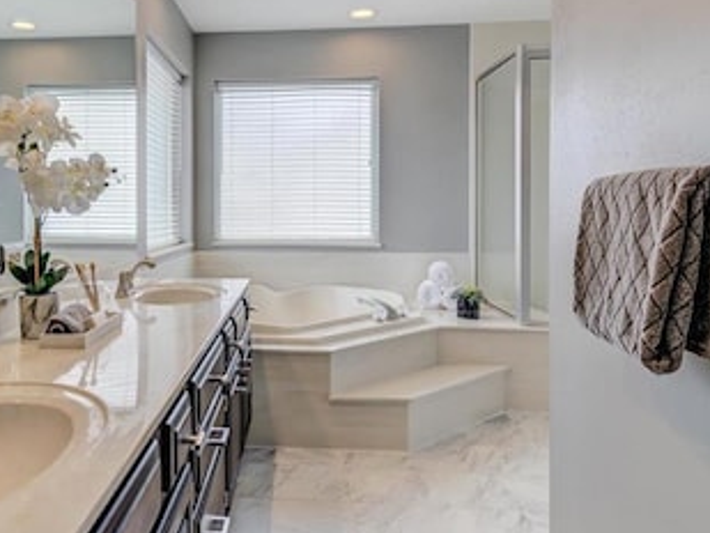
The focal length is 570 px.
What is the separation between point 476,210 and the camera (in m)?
4.29

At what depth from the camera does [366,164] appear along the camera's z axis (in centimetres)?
426

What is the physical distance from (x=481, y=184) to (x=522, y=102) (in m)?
0.80

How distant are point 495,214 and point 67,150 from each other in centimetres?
291

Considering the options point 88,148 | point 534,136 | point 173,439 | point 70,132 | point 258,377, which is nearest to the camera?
point 173,439

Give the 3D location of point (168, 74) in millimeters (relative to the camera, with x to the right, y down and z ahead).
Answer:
(-1161, -1192, 3261)

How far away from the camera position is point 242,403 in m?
2.31

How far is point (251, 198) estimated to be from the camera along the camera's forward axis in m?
4.18

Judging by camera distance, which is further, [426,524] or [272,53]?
[272,53]

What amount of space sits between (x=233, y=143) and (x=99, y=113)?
80.9 inches

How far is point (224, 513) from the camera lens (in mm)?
1818

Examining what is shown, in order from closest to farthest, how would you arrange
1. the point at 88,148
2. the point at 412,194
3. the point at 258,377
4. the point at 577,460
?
1. the point at 577,460
2. the point at 88,148
3. the point at 258,377
4. the point at 412,194

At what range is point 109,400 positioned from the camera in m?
1.02

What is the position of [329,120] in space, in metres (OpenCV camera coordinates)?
(-0.22, -1.10, 4.19)

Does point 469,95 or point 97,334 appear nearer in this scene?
point 97,334

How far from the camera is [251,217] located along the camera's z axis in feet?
13.7

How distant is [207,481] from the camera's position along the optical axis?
4.91ft

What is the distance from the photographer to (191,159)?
3.94 metres

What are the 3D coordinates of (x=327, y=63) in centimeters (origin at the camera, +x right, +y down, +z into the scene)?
(-23, -151, 410)

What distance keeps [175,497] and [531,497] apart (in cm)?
191

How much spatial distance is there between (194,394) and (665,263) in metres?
0.98

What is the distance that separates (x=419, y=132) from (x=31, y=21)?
3.07 meters
